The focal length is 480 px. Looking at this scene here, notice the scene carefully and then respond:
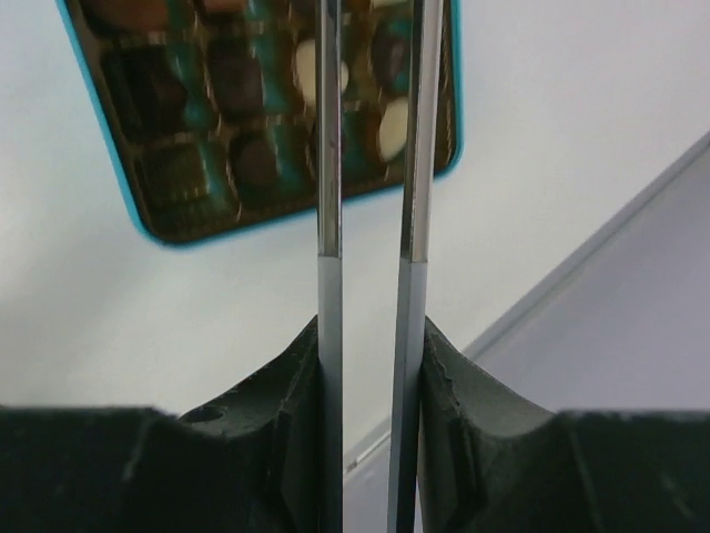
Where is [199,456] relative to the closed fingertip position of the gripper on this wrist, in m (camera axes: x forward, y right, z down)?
(-0.106, -0.019, 0.000)

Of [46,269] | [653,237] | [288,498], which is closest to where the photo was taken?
[288,498]

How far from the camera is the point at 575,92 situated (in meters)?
0.38

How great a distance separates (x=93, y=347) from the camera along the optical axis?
0.29m

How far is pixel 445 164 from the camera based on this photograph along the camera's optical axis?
11.35 inches

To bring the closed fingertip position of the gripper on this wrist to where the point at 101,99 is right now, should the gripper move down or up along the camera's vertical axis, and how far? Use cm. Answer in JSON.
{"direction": "up", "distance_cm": 8.4}

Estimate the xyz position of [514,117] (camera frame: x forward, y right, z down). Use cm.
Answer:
(36.3, 12.3, -11.5)

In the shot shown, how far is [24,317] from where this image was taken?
0.26 m

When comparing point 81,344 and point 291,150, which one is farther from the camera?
point 81,344

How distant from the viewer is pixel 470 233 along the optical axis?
0.39 m

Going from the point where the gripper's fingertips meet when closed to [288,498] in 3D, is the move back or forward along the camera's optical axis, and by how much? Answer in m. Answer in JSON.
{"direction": "back", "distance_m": 0.084}

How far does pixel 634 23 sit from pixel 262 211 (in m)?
0.35

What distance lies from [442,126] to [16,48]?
0.21m

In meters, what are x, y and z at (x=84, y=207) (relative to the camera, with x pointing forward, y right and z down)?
(0.257, -0.142, -0.031)

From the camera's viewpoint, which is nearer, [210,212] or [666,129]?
[210,212]

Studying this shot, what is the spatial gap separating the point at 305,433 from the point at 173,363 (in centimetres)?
25.8

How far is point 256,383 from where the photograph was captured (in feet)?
0.30

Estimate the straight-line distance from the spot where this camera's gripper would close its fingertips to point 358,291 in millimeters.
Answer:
209

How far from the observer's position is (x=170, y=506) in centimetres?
3.8

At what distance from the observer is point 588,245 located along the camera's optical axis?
0.49 meters

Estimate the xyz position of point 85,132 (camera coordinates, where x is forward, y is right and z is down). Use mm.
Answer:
(246, -135, -67)

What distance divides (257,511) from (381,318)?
32.0cm

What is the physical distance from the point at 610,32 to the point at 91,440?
1.497ft

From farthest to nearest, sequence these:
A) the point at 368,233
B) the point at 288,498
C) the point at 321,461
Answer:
the point at 368,233 → the point at 321,461 → the point at 288,498

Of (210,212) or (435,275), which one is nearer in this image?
(210,212)

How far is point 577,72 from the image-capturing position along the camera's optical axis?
1.233 ft

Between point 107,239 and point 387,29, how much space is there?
0.620 feet
